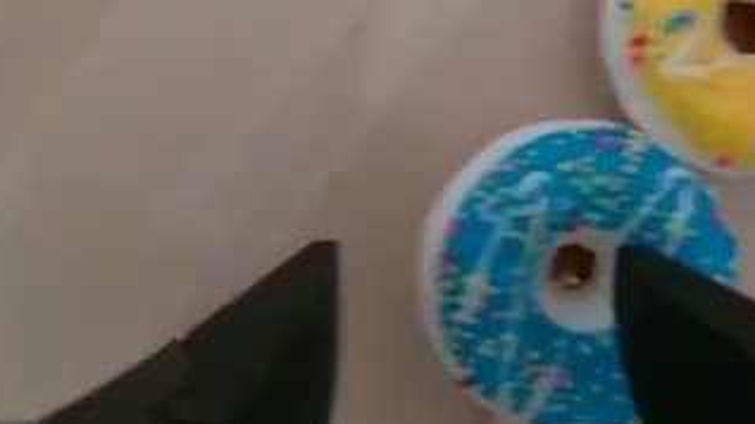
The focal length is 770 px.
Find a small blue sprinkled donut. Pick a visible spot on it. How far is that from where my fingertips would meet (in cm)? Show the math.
Where the fingertips would meet: pixel (483, 285), depth ~ 11.0 cm
Small blue sprinkled donut: pixel (572, 189), depth ~ 10.9 cm
Forward = object depth - fingertip depth = 10.9 - 11.0 = -0.1 cm
Right of the fingertips ~ 1.3 cm
Down from the fingertips ~ -1.4 cm
Total distance = sqrt(forward**2 + right**2 + down**2) = sqrt((-0.1)**2 + 1.3**2 + (-1.4)**2) = 1.9 cm
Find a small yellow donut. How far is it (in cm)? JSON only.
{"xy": [751, 10], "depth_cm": 12.5}
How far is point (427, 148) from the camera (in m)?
0.133
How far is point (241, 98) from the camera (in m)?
0.129
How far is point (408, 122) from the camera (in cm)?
13.3
